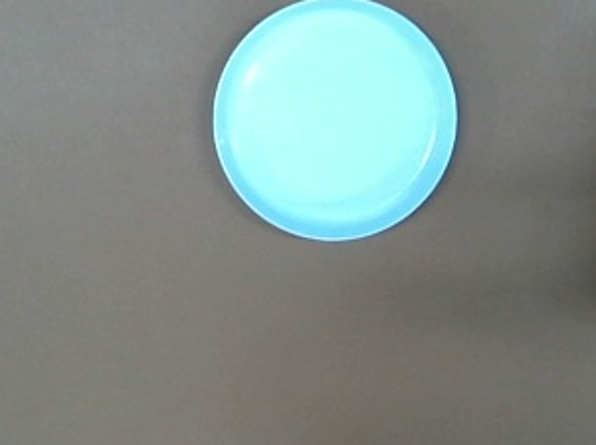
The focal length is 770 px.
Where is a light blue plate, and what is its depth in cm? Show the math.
Pixel: (337, 109)
Edges: (214, 118), (456, 118)
Apparent size = 456 - 214 = 242 px
True size ≈ 18.5 cm
Depth = focal length * true size / apparent size = 770 * 18.5 / 242 = 58.9 cm
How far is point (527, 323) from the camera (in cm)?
62.6
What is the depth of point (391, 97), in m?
0.591
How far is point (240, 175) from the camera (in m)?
0.601
